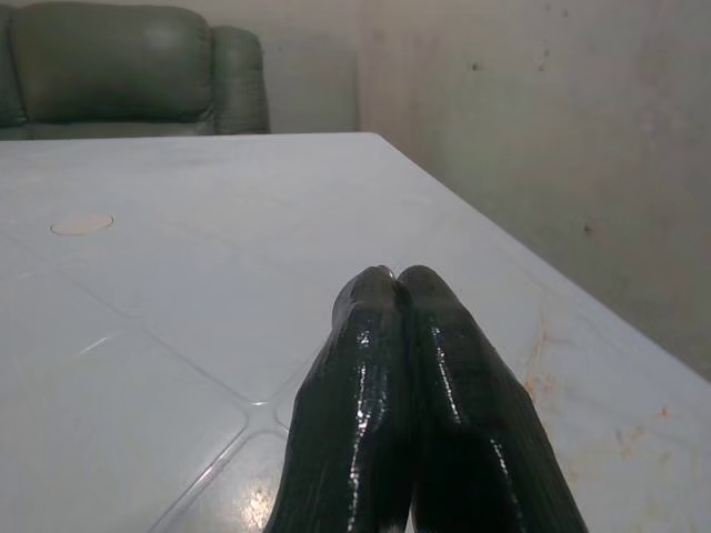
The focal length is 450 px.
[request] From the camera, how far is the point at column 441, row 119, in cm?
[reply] 98.8 cm, roughly.
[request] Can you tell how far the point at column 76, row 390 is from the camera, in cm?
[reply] Approximately 22.5 cm.
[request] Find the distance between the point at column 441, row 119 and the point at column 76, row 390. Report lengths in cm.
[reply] My estimate is 91.1 cm.
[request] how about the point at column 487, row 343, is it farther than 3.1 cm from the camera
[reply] yep
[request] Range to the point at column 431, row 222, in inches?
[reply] About 17.8 in from the camera.
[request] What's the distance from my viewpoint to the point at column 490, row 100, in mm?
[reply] 827 mm from the camera.
